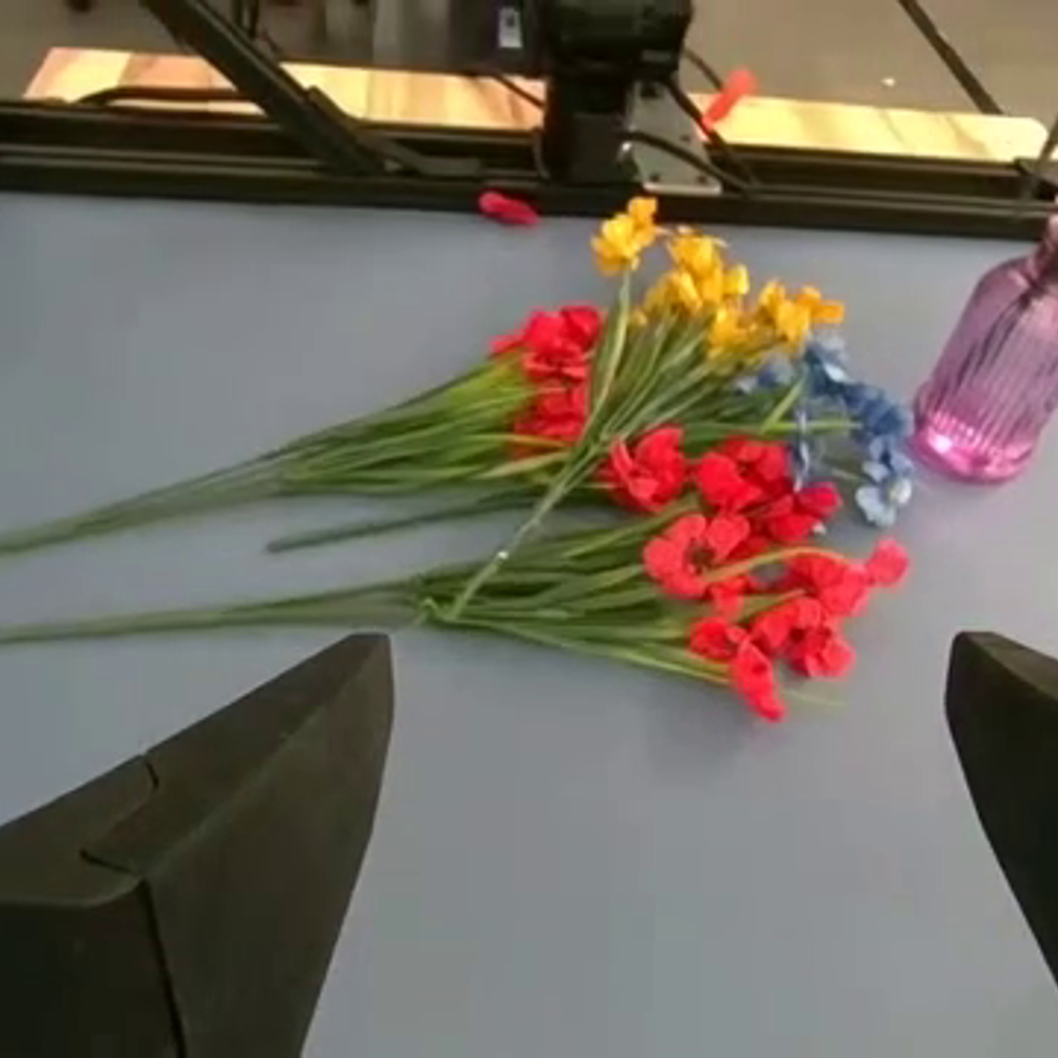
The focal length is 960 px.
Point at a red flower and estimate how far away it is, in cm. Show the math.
Location: (645, 468)
Opposite edges: (611, 485), (687, 460)
Span in pixels = √((687 − 611)² + (485 − 460)²) = 80 px
Actual span ≈ 3.6 cm
Depth = focal length × actual span ÷ span in pixels = 960 × 3.6 ÷ 80 = 43.2 cm
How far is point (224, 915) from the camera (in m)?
0.066
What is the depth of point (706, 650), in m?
0.381
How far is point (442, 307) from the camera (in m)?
0.529
